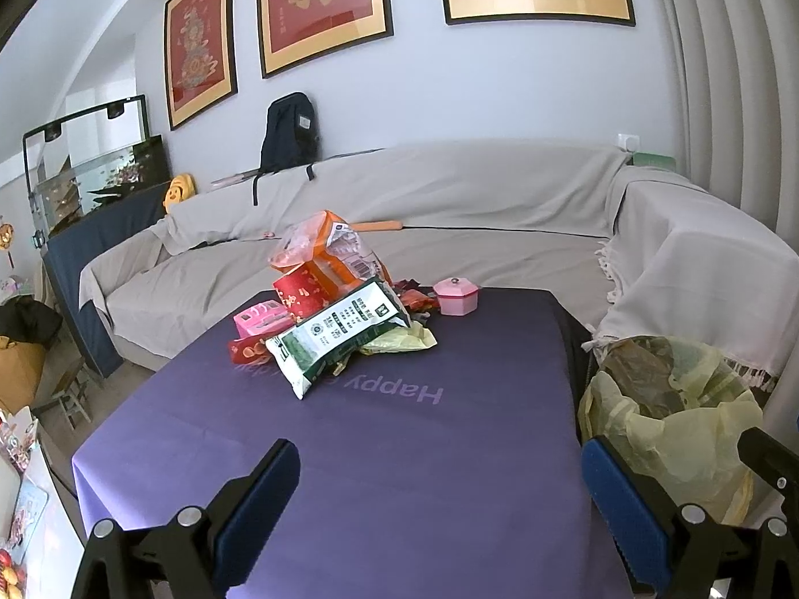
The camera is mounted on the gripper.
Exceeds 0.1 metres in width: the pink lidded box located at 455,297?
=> No
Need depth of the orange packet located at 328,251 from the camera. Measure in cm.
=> 40.6 centimetres
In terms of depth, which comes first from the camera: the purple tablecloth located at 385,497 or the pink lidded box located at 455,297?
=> The purple tablecloth
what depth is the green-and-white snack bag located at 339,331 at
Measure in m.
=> 0.393 metres
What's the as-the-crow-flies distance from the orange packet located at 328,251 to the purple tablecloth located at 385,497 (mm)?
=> 295 millimetres
